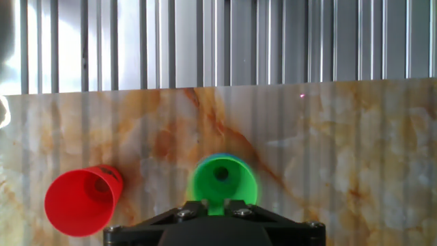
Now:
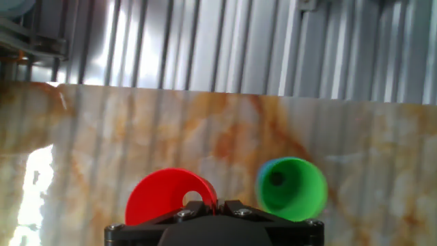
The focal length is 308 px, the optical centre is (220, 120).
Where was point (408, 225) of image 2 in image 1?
[354, 199]
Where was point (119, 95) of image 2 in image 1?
[39, 103]
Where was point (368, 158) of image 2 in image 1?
[308, 139]
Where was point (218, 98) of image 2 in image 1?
[150, 95]
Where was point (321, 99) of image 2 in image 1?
[257, 85]
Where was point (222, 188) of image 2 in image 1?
[168, 188]
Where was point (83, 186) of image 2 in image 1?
[16, 205]
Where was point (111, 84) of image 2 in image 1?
[30, 91]
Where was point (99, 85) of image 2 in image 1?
[16, 94]
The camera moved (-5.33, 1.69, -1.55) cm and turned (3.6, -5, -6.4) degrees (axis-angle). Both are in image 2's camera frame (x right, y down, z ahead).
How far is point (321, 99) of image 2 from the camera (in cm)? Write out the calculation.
Match in image 1: (257, 85)
Lens distortion: small
Without the rotation = (257, 85) rotated by (-3.6, 5, 6.4) degrees = (287, 110)
Parallax in x = 287 - 321 = -34 px
Pixels from centre = 287 - 220 = 67 px
Depth = (focal length * move right - pixels from centre * move ahead) / parallax = (308 * (-5.33) - 67 * (-1.55)) / (-34) = (-1641.64 - (-103.85)) / (-34) = -1537.79 / (-34) = 45.2 cm
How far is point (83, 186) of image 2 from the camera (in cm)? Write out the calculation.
Match in image 1: (16, 205)
Lens distortion: small
Without the rotation = (16, 205) rotated by (-3.6, 5, 6.4) degrees = (41, 200)
Parallax in x = 41 - 83 = -42 px
Pixels from centre = 41 - 220 = -179 px
Depth = (focal length * move right - pixels from centre * move ahead) / parallax = (308 * (-5.33) - (-179) * (-1.55)) / (-42) = (-1641.64 - 277.45) / (-42) = -1919.09 / (-42) = 45.7 cm
